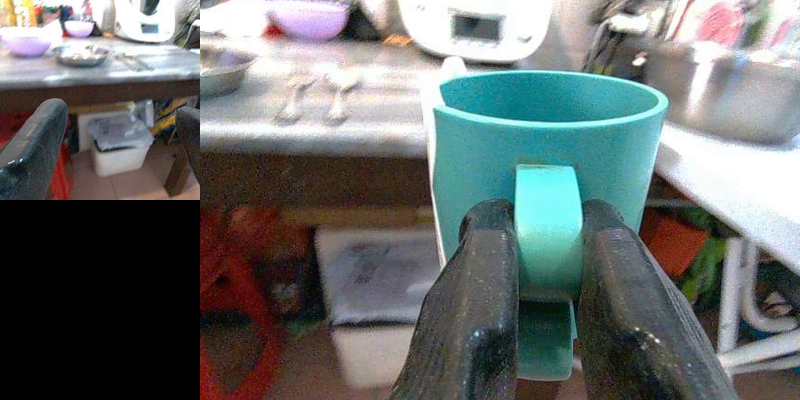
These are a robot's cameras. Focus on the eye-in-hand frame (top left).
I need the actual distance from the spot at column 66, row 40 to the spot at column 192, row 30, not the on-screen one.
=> 71.3 centimetres
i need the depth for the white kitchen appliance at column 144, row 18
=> 80.2 centimetres
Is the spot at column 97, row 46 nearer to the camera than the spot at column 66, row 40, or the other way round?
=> The spot at column 97, row 46
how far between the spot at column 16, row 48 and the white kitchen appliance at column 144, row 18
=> 60.9 centimetres
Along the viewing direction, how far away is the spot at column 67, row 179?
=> 78.1 centimetres
